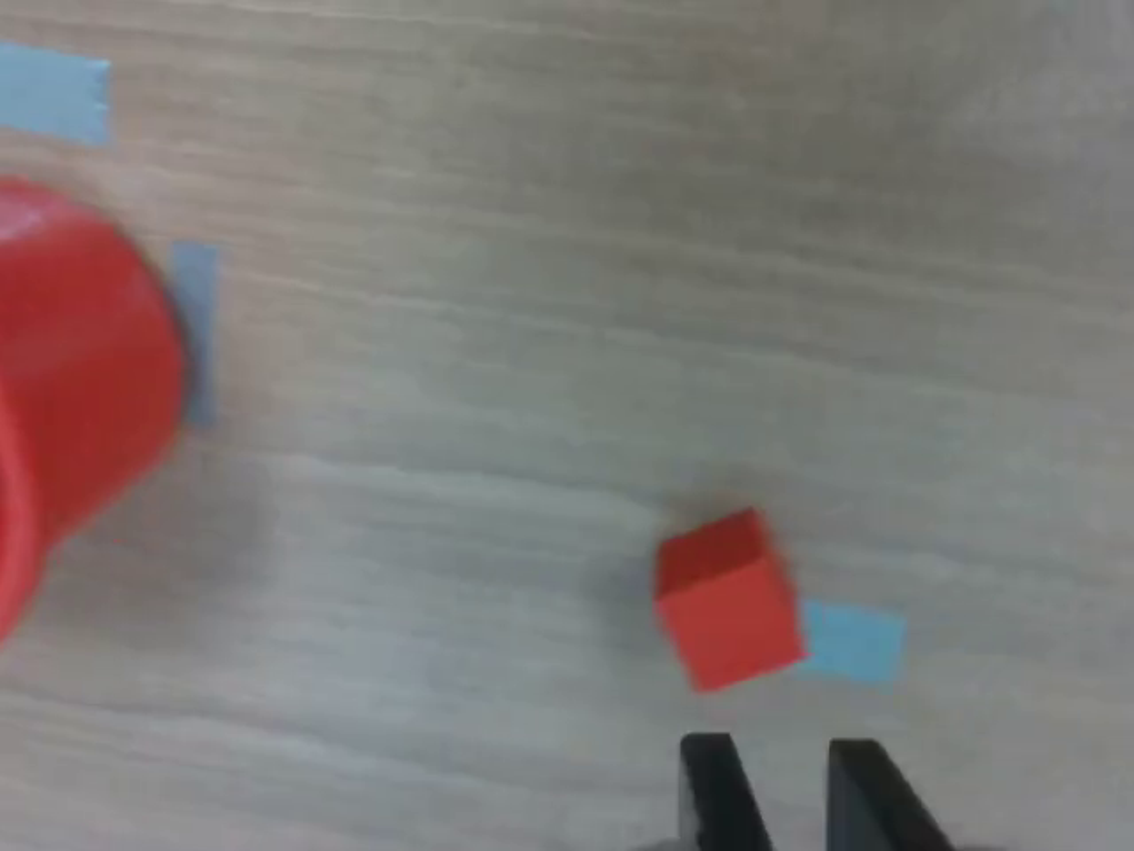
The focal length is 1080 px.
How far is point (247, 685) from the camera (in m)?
0.28
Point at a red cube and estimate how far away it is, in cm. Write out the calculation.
Location: (727, 593)
Edge pixels: (699, 529), (755, 675)
Apparent span = sqrt((755 - 699)**2 + (675 - 529)**2) = 156 px
True span ~ 3.4 cm
Distance from the camera = focal length * true span / apparent span = 1080 * 3.4 / 156 = 23.5 cm
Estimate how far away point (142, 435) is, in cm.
22.8
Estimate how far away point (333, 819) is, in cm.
29.1
